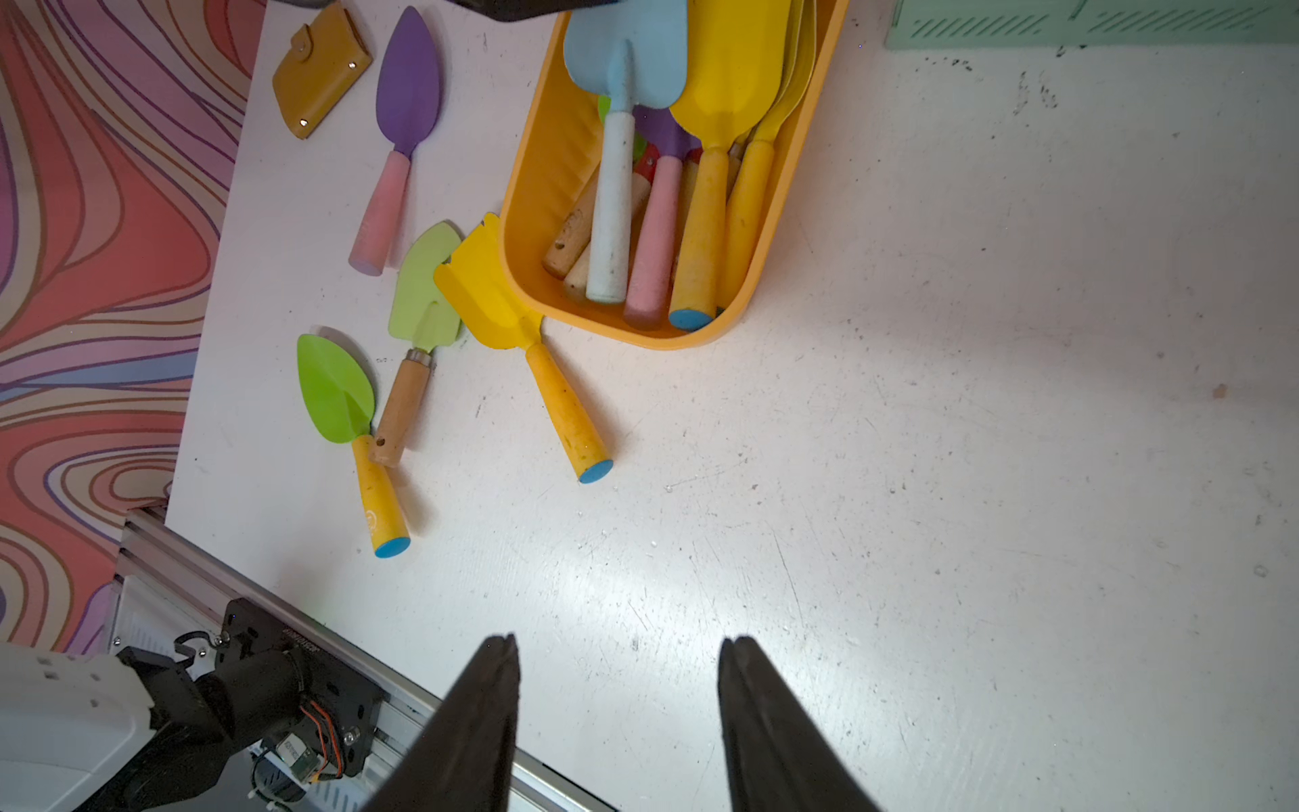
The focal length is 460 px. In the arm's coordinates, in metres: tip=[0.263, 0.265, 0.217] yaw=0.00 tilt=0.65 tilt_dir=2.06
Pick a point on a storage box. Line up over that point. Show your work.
Storage box: pixel (557, 159)
Going straight down, the gripper lands at: (740, 525)
Gap right in the picture ≈ -0.114 m
Gap up in the picture ≈ 0.229 m
Picture right, in the arm's axes = (cos(yaw), sin(yaw)) = (cos(0.00), sin(0.00)) = (1.000, 0.000)
Picture up, in the arm's axes = (-sin(yaw), cos(yaw)) = (0.000, 1.000)
Move = gap right · picture right + gap up · picture up = -0.114 · (1.000, 0.000) + 0.229 · (0.000, 1.000) = (-0.114, 0.229) m
Target = tip + move = (0.263, 0.265) + (-0.114, 0.229) = (0.149, 0.494) m
Length of the move = √((-0.114)² + 0.229²) = 0.256 m
Lined up already (within 0.02 m)? 0.256 ≥ 0.02, so no
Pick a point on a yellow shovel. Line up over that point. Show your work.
Yellow shovel: pixel (737, 29)
Going straight down, the gripper lands at: (740, 525)
Gap right in the picture ≈ 0.009 m
Gap up in the picture ≈ 0.280 m
Picture right, in the arm's axes = (cos(yaw), sin(yaw)) = (cos(0.00), sin(0.00)) = (1.000, 0.000)
Picture up, in the arm's axes = (-sin(yaw), cos(yaw)) = (0.000, 1.000)
Move = gap right · picture right + gap up · picture up = 0.009 · (1.000, 0.000) + 0.280 · (0.000, 1.000) = (0.009, 0.280) m
Target = tip + move = (0.263, 0.265) + (0.009, 0.280) = (0.272, 0.545) m
Length of the move = √(0.009² + 0.280²) = 0.280 m
Lined up already (within 0.02 m)? 0.280 ≥ 0.02, so no
